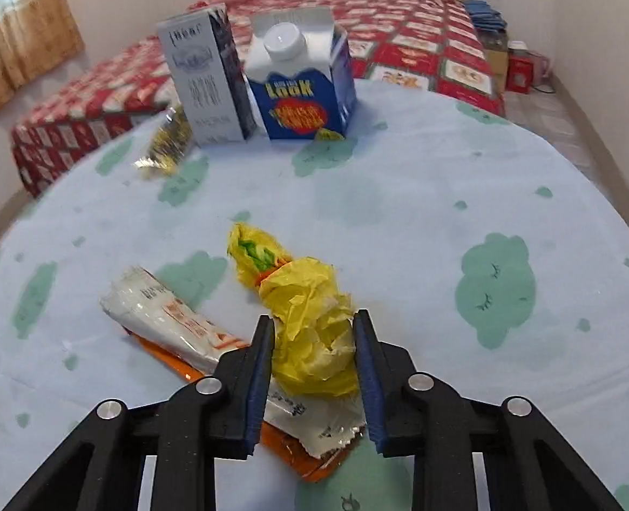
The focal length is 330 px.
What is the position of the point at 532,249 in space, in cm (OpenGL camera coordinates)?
(12.5, 0.2, -16.2)

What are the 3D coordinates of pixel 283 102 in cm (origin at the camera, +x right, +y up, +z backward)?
(-2.6, 12.6, -25.5)

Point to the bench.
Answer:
(421, 220)

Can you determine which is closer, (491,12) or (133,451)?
(133,451)

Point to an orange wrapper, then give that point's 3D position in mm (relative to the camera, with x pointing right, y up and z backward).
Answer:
[298, 452], at (-6, -76, -112)

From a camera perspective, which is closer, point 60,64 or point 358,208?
point 358,208

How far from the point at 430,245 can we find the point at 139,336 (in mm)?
170

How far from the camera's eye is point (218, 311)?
0.17 meters

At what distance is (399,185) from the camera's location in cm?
21.8

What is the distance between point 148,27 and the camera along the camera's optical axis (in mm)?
2077

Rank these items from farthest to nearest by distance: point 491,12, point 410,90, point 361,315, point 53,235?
point 491,12, point 410,90, point 53,235, point 361,315

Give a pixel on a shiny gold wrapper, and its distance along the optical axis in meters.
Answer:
[166, 138], 0.302 meters

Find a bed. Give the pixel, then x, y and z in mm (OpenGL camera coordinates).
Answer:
(393, 26), at (177, 498, -590)

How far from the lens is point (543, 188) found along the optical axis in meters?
0.19

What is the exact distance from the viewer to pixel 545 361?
0.12 meters

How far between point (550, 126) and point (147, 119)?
1.82 meters

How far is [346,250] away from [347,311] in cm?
7.6

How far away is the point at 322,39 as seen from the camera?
0.21m

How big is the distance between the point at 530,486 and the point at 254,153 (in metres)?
0.29

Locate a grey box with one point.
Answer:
(205, 80)

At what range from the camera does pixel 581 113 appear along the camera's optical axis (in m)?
1.27

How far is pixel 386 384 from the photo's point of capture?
8.0cm

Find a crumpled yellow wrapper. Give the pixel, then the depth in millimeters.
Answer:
(308, 317), 109 millimeters
